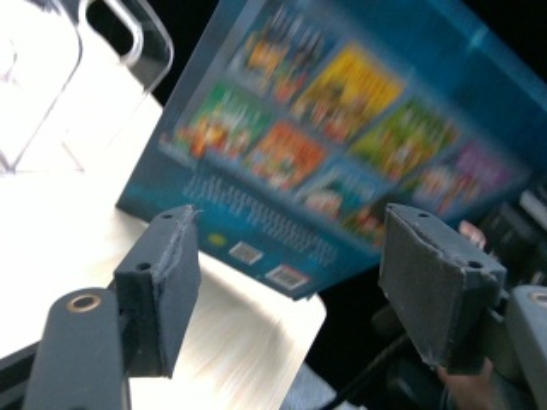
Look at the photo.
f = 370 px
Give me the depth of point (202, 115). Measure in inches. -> 11.0 inches
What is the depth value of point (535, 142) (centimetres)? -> 24.9 centimetres
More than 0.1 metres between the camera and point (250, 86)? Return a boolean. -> True
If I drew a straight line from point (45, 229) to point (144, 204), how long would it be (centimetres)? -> 9.1 centimetres
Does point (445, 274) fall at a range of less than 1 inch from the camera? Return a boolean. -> False
